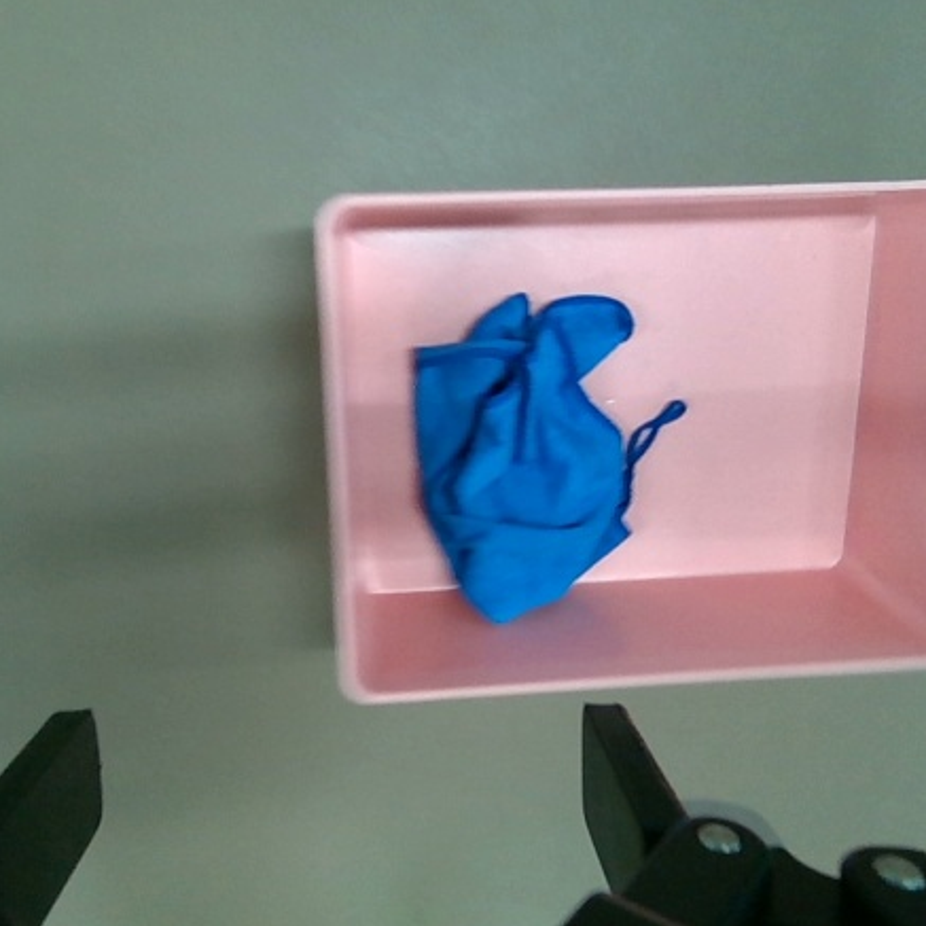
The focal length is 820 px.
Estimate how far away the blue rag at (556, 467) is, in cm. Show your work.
True span ≈ 14.9 cm
Endpoints: (474, 324), (605, 552)
Span in the image = √((605 - 474)² + (552 - 324)²) = 263 px
Depth = focal length × true span / span in the image = 820 × 14.9 / 263 = 46.5 cm
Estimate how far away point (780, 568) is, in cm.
50.0
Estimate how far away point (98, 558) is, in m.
0.476
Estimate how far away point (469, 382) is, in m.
0.441
